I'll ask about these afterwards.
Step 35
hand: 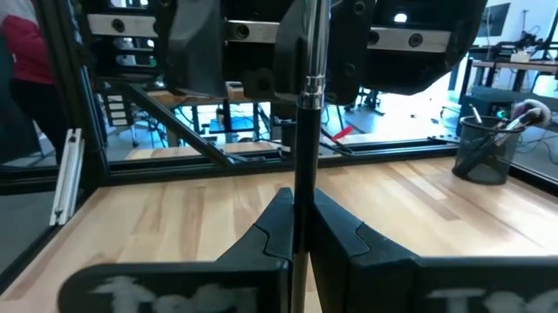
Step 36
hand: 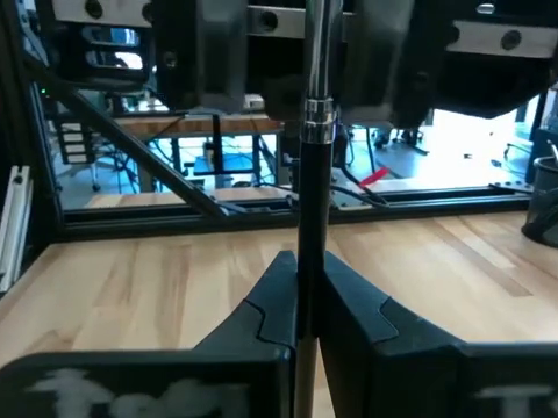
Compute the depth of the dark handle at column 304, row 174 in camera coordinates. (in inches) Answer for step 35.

About 4in from the camera.

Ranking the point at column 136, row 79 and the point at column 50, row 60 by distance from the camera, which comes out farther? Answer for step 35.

The point at column 50, row 60 is deeper.

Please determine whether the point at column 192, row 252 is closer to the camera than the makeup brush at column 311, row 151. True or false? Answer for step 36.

false

